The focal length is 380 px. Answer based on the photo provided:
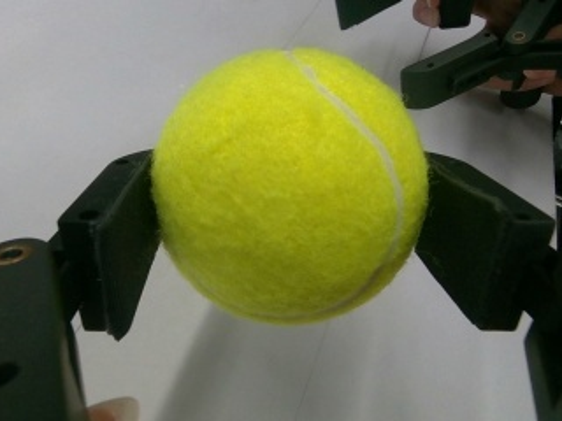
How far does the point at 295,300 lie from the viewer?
0.230 ft

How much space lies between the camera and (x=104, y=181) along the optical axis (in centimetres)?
8.4

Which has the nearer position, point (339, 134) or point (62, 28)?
point (339, 134)

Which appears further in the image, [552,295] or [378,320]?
[378,320]

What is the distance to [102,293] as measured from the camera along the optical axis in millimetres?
72

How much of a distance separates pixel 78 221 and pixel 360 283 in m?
0.05

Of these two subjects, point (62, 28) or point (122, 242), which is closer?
point (122, 242)

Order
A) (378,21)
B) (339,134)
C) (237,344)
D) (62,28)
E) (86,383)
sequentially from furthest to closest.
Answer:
(378,21), (62,28), (237,344), (86,383), (339,134)

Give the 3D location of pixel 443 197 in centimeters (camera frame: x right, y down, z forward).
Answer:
(3.8, -0.3, 9.2)

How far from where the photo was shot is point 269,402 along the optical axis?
14.8 cm

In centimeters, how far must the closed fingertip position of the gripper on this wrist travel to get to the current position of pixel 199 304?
7.9

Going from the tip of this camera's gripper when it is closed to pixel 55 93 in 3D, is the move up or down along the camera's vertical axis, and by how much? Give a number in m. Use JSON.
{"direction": "up", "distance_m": 0.061}

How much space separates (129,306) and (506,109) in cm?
30.6

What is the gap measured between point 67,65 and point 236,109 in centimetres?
20.9

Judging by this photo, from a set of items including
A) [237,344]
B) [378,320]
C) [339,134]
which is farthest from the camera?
[378,320]

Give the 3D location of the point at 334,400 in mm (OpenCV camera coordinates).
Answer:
(21, 77, 154)

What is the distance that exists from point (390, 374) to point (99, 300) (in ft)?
0.44

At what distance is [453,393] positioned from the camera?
168 mm

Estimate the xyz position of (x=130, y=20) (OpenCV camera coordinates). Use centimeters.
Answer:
(-10.4, -13.1, 25.6)

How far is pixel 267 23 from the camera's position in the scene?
28.8 cm

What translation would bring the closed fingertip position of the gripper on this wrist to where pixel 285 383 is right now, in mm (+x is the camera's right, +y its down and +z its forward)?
(3, 74, 46)

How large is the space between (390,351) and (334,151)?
13.7cm

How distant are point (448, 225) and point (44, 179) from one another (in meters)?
0.18

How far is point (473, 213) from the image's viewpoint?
8.2 centimetres

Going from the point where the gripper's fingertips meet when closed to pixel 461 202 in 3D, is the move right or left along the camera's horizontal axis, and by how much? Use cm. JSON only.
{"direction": "right", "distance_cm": 4.1}

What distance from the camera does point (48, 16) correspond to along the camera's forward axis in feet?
0.79

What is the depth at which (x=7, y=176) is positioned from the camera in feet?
0.57
